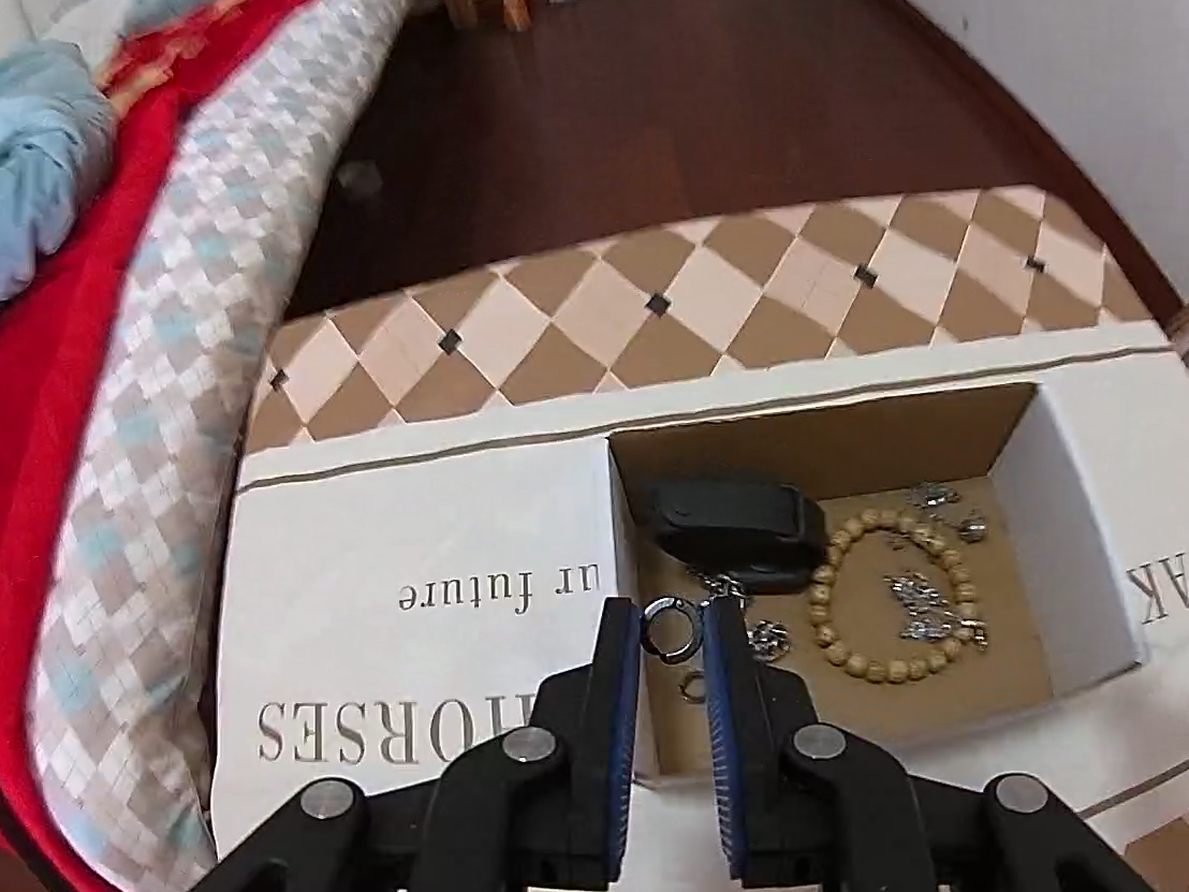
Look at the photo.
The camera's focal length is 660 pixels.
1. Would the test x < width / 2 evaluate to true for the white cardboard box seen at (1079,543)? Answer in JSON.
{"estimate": "no"}
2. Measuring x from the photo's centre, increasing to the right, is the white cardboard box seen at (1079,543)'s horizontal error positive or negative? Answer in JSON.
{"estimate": "positive"}
